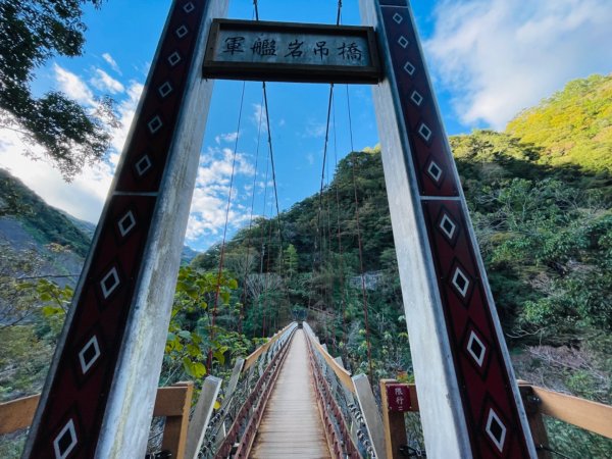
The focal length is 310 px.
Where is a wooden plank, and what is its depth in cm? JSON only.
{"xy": [169, 401], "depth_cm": 166.1}
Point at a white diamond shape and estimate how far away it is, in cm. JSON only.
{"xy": [492, 435], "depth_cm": 148.7}
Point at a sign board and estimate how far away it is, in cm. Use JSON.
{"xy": [291, 52], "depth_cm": 251.8}
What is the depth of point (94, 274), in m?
1.709
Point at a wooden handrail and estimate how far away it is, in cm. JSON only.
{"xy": [575, 411], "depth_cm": 144.5}
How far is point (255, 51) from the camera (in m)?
2.496
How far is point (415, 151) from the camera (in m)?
2.030
